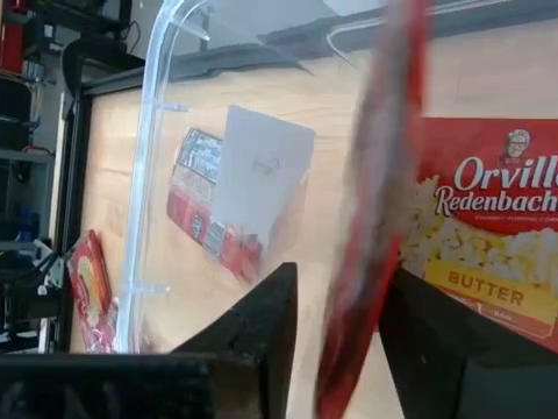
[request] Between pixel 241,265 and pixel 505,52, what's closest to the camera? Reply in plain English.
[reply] Of pixel 241,265 and pixel 505,52, the shallower in depth is pixel 505,52.
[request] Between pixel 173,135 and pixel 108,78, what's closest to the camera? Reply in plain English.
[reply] Of pixel 173,135 and pixel 108,78, the shallower in depth is pixel 173,135.
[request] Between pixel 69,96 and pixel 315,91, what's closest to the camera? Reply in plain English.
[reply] Of pixel 69,96 and pixel 315,91, the shallower in depth is pixel 315,91.
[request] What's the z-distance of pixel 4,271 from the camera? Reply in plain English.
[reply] The distance from the camera to pixel 4,271 is 66.8 centimeters.
